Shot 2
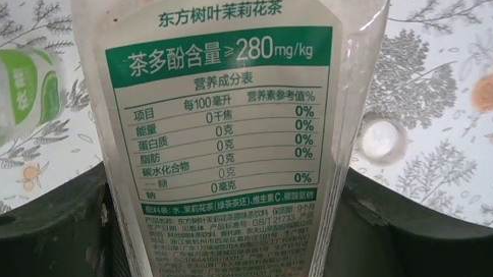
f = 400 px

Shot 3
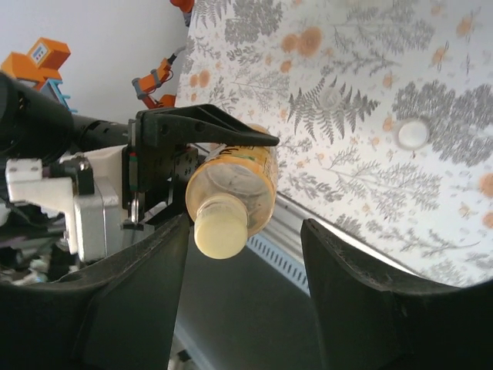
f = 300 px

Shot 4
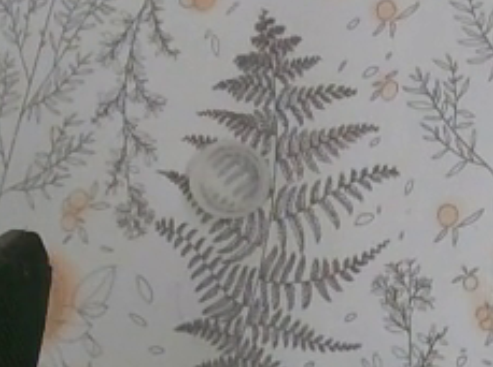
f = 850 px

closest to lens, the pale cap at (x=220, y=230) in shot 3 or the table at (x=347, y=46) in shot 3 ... pale cap
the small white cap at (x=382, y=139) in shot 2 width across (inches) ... 1.8
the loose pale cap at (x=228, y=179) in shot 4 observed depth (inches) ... 14.2
